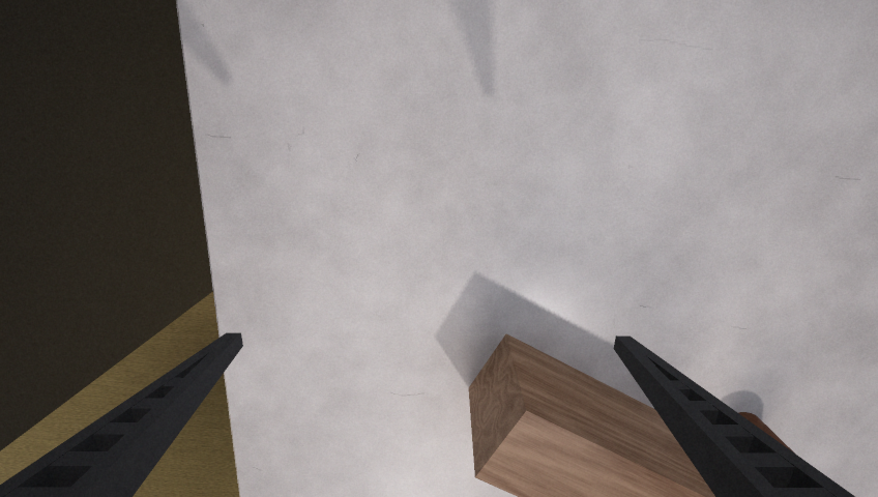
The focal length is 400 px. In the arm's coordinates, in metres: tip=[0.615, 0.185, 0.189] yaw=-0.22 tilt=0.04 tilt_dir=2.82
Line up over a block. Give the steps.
Block: pixel (569, 433)
Spot straight below the gripper: (438, 234)
Error right in the picture ≈ 0.061 m
Error up in the picture ≈ -0.070 m
Picture right, in the arm's axes = (cos(yaw), sin(yaw)) = (cos(-0.22), sin(-0.22)) = (0.976, -0.218)
Picture up, in the arm's axes = (-sin(yaw), cos(yaw)) = (0.218, 0.976)
Move = error right × picture right + error up × picture up = 0.061 × (0.976, -0.218) + (-0.070) × (0.218, 0.976) = (0.044, -0.082) m
Target = tip + move = (0.615, 0.185) + (0.044, -0.082) = (0.659, 0.103) m
Distance to move = √(0.044² + (-0.082)²) = 0.093 m
Lined up before the move (within 0.02 m)? 0.093 ≥ 0.02, so no
